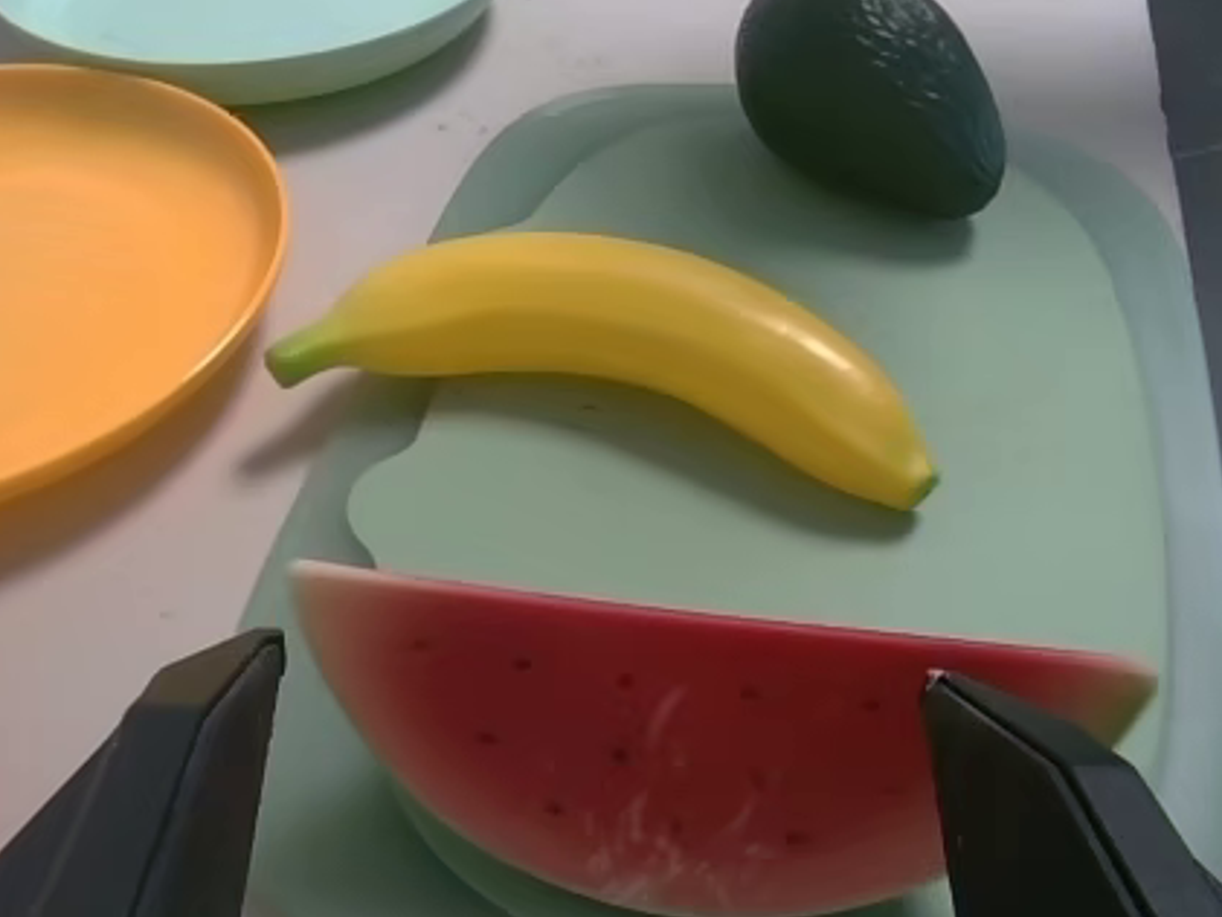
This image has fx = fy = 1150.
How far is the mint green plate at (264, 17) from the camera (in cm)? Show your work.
Physical span ≈ 17.1 cm
Edges: (4, 17), (477, 17)
Span in the image = 477 − 4 = 473 px
Distance = focal length × physical span / span in the image = 1150 × 17.1 / 473 = 41.6 cm
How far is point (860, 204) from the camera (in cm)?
34.7
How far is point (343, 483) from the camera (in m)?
0.29
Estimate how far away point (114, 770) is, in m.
0.09
